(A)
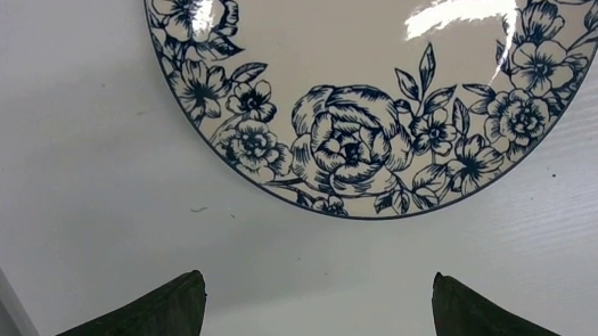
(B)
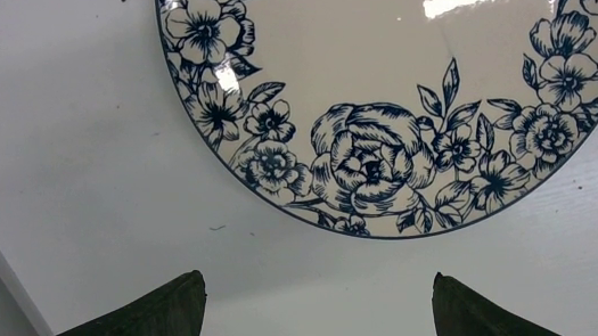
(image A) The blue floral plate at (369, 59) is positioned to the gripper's right.
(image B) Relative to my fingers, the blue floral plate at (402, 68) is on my right.
